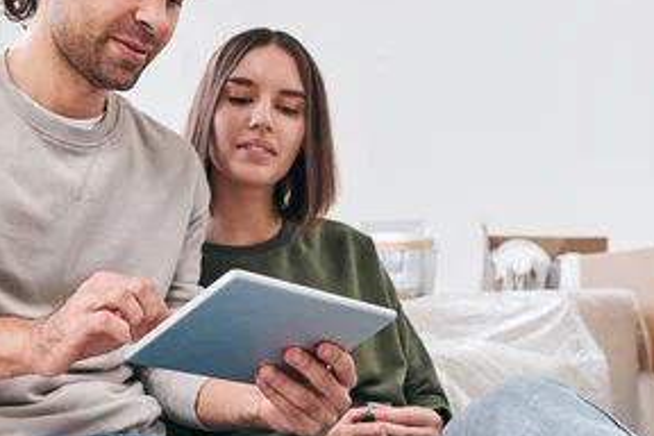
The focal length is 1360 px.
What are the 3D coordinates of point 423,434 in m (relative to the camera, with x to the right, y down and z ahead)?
(0.10, 0.22, 1.37)

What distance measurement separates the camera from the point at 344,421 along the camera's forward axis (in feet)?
4.32

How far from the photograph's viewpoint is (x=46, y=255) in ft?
4.08

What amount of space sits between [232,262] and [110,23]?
0.37 meters

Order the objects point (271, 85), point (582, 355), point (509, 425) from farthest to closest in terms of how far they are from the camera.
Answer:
1. point (582, 355)
2. point (271, 85)
3. point (509, 425)

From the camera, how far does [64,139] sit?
1.28 meters

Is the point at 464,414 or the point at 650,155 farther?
the point at 650,155

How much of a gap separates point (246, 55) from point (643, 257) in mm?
1297

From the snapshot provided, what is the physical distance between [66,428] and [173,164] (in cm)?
32

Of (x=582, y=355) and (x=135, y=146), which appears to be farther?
(x=582, y=355)

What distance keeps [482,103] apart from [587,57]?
1.12 ft

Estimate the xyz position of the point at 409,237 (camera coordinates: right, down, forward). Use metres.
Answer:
(0.15, 0.03, 2.40)

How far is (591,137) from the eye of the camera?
4007 millimetres

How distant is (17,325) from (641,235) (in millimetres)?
3042

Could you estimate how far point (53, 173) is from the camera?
1259mm

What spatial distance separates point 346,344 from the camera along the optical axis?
1.17 metres

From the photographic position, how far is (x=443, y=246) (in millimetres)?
4133

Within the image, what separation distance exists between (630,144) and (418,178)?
0.65 m

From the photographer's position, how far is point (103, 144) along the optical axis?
1.32m

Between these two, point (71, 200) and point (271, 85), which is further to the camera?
point (271, 85)

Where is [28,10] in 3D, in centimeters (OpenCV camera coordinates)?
(-31, -21, 141)

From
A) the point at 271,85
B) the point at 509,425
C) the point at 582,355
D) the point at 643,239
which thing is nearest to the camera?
the point at 509,425

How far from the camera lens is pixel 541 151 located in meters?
4.06
